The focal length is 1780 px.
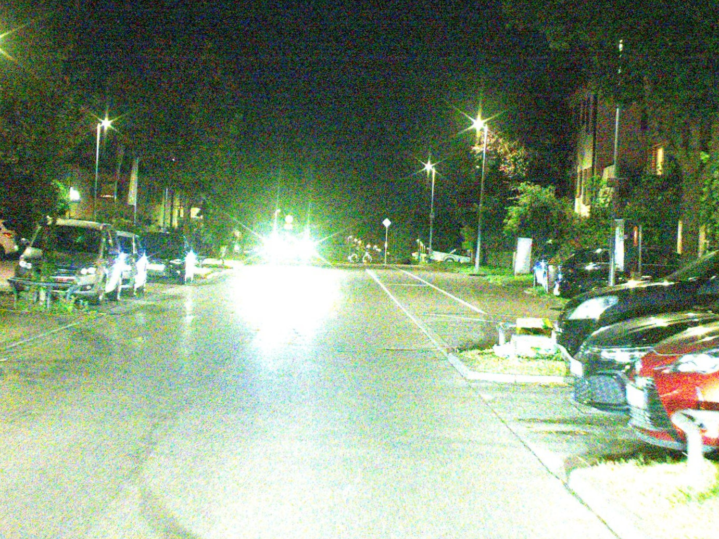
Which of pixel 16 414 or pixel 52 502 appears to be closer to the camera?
pixel 52 502

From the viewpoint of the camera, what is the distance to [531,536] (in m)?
9.18

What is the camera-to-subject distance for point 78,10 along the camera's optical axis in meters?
31.7

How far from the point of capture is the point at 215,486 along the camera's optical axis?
11.0 m

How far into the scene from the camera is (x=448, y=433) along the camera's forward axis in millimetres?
14176

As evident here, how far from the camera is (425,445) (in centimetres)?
1329

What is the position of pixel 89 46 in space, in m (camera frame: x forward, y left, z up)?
(31.67, 4.79, 3.94)

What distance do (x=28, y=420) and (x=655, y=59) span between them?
31.1ft

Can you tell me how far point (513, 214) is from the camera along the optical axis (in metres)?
79.1

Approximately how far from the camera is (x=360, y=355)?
23.5 m

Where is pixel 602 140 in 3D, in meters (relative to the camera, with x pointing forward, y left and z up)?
(71.92, -9.82, 5.17)

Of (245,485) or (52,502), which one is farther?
(245,485)

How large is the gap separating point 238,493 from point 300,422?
411 cm

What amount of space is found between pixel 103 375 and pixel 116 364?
5.26 ft

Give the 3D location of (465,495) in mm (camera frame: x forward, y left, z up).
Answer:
(10650, -630, -1342)

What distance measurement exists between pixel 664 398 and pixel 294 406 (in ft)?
16.2

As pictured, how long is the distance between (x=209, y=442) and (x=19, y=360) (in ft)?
25.6

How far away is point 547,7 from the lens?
20958 millimetres

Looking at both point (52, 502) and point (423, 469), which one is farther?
point (423, 469)

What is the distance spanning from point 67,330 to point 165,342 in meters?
2.23

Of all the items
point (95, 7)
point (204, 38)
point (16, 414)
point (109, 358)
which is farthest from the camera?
point (204, 38)

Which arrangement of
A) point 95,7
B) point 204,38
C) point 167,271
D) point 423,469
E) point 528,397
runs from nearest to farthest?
point 423,469, point 528,397, point 95,7, point 167,271, point 204,38

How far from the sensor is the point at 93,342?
2439 centimetres
